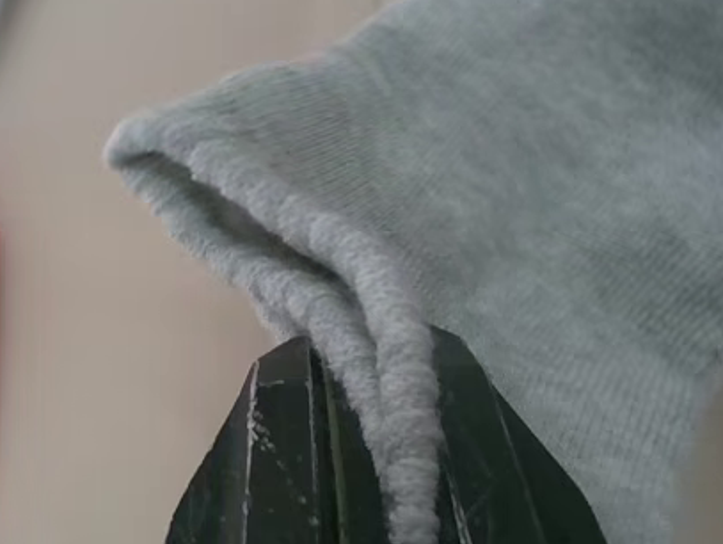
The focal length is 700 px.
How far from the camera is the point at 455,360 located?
74 mm

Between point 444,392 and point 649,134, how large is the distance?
0.199ft

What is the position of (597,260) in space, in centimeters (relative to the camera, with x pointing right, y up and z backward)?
(3.4, 0.2, -10.5)

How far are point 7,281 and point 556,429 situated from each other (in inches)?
13.10

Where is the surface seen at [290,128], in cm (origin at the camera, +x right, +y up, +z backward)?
(-1.0, 2.0, -10.1)

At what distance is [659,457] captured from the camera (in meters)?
0.094

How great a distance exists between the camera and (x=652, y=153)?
10.8 cm

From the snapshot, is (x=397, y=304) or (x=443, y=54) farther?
(x=443, y=54)

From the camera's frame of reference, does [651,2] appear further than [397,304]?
Yes

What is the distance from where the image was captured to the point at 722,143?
10.5 centimetres

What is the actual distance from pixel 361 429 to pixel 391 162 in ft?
0.167

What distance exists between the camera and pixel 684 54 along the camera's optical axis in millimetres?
107

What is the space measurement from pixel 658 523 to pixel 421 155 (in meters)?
0.061

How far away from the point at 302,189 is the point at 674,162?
0.178 feet

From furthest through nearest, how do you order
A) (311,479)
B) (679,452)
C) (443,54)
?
(443,54) → (679,452) → (311,479)

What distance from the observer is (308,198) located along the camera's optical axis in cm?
9.0

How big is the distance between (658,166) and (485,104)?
0.089 ft

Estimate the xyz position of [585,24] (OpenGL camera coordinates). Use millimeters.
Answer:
(34, 38, -114)

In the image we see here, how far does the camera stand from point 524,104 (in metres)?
0.114

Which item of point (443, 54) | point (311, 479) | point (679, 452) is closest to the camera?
point (311, 479)

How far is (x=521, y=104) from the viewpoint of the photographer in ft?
0.375

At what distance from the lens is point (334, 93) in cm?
10.9

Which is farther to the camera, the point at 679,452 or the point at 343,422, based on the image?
the point at 679,452
